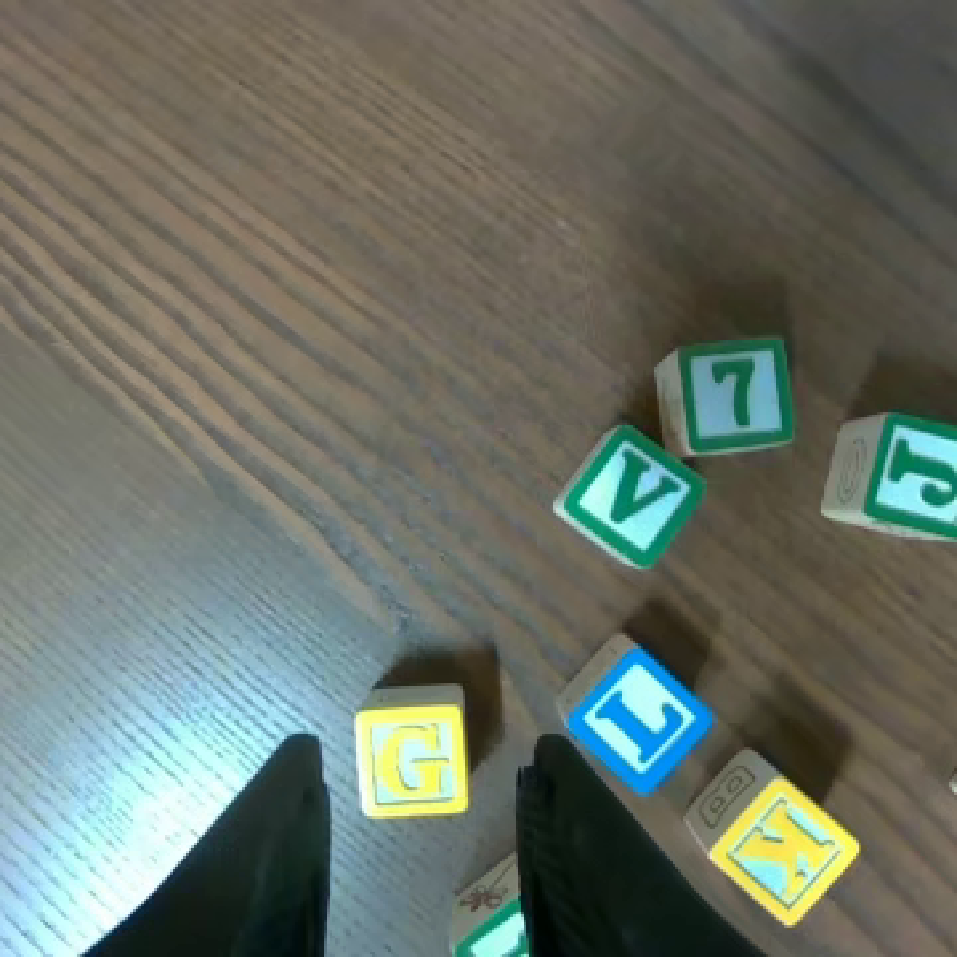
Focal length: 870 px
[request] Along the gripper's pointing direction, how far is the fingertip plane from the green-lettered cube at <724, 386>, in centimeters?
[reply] 15.6 cm.
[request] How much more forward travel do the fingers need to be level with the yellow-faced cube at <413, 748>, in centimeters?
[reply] 11.3 cm.
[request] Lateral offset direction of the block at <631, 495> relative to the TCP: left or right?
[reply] Right.
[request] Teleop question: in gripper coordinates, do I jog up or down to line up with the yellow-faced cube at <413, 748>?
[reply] Down.
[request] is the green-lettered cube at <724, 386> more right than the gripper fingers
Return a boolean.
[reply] True
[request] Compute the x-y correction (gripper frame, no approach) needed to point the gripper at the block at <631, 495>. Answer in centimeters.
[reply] Right: 6.0 cm, down: 3.7 cm.
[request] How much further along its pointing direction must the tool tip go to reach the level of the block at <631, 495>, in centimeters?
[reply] 14.3 cm.
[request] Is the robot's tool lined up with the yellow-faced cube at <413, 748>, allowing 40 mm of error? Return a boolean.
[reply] False
